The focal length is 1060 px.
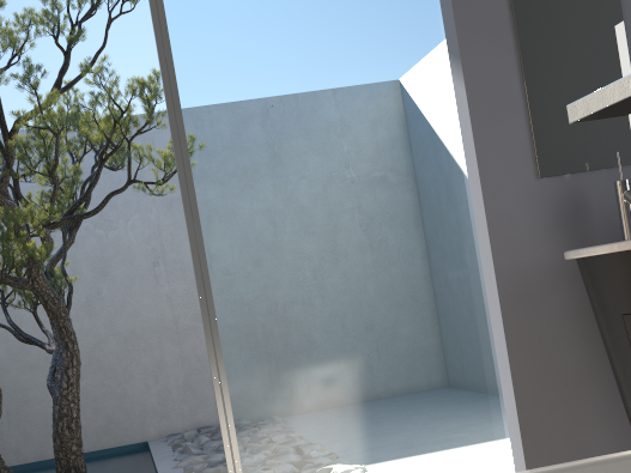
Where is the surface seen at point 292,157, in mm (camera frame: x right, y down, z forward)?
(-71, -241, 3302)

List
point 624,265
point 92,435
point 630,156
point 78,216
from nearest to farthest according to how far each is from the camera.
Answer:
point 624,265
point 630,156
point 78,216
point 92,435

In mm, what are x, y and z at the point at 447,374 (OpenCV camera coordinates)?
(416, 435, 3335)

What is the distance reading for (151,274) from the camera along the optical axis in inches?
354

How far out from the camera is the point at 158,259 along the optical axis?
902 cm

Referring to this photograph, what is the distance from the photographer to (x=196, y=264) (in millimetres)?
3204

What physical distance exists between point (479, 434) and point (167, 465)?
4.21 metres

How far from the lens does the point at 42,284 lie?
599cm

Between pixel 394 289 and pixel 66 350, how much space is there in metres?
3.16

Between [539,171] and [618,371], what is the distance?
0.71m

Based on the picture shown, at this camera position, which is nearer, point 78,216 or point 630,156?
point 630,156

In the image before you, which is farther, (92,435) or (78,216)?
(92,435)

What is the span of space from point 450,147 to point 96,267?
19.6 feet

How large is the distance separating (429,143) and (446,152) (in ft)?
0.20

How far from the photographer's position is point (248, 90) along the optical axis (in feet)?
10.8

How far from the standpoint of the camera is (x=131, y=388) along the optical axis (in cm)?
887

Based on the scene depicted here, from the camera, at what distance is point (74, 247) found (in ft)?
29.2

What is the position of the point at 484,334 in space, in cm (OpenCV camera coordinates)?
(54, 31, 337)

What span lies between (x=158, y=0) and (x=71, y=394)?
319 centimetres

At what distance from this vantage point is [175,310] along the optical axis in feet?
29.5

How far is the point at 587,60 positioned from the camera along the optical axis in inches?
133

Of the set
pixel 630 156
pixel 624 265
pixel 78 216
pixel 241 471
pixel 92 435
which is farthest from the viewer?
pixel 92 435

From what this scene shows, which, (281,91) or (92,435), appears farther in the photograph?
(92,435)
